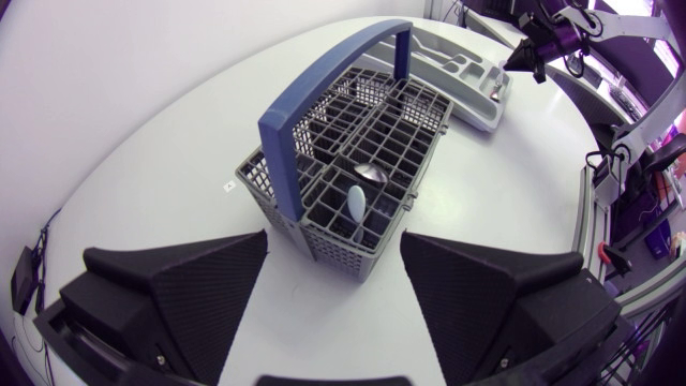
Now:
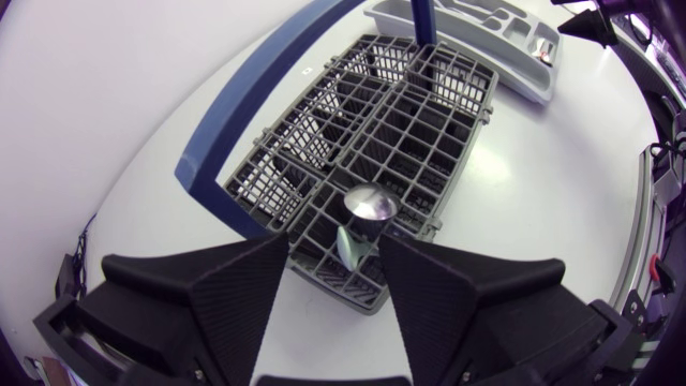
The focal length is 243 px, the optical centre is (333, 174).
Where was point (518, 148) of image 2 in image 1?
[467, 165]
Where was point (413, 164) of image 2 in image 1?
[394, 158]
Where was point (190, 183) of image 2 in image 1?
[279, 127]
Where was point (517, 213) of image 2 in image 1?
[469, 213]
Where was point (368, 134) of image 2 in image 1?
[361, 135]
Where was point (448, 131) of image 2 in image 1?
[417, 138]
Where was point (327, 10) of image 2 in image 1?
[362, 44]
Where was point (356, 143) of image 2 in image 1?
[353, 140]
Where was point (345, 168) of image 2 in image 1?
[346, 156]
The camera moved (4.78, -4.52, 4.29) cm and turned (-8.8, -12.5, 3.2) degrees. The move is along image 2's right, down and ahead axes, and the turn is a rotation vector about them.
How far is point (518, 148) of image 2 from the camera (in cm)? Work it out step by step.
Same point in image 1: (467, 165)
Lens distortion: too large to triangulate
Depth by eye ~ 24.6 cm
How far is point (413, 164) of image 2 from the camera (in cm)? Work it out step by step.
Same point in image 1: (394, 158)
Lens distortion: small
Corrected for the turn = (394, 158) rotated by (8.8, 12.5, -3.2) degrees = (455, 111)
Disparity in y = 111 - 164 = -53 px
Pixels from centre = 111 - 174 = -63 px
Depth = (focal length * move down - pixels from centre * move ahead) / disparity = (243 * (-4.52) - (-63) * 4.29) / (-53) = (-1098.36 - (-270.27)) / (-53) = -828.09 / (-53) = 15.6 cm
